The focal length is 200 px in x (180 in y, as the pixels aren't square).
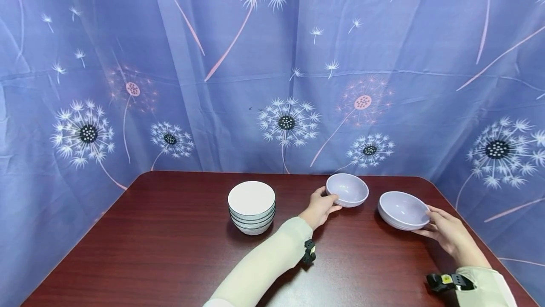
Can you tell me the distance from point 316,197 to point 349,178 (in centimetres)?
14.0

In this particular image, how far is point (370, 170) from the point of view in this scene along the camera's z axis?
681 mm

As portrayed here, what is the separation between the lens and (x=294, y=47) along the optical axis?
1.491 ft

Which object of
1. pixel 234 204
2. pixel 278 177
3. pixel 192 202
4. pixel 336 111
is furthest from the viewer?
pixel 278 177

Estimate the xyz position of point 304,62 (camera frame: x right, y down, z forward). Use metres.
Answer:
(0.080, -0.229, 0.461)

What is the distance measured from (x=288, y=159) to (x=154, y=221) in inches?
17.15

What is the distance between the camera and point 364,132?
0.579m

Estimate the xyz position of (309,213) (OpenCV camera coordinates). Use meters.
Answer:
(0.089, 0.148, 0.451)

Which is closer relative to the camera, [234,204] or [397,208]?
[234,204]

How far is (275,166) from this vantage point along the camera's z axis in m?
0.696

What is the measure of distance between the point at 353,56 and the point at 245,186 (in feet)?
1.359

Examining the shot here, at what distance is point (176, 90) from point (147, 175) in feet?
1.270

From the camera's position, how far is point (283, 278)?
1.444ft

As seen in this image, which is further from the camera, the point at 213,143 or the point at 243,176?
the point at 243,176

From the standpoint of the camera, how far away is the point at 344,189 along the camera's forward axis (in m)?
0.585

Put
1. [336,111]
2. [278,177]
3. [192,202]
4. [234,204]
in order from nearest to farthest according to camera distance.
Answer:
[234,204] → [336,111] → [192,202] → [278,177]

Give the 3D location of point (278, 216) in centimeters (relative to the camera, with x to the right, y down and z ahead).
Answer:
(2.4, 19.6, 56.6)

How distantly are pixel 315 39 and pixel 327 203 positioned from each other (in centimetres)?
40.5

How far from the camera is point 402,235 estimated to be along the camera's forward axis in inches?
20.04

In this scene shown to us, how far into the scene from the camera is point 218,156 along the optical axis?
0.679 m

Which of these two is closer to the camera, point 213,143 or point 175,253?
point 175,253

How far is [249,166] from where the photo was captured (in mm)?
705

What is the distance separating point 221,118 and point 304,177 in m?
0.365
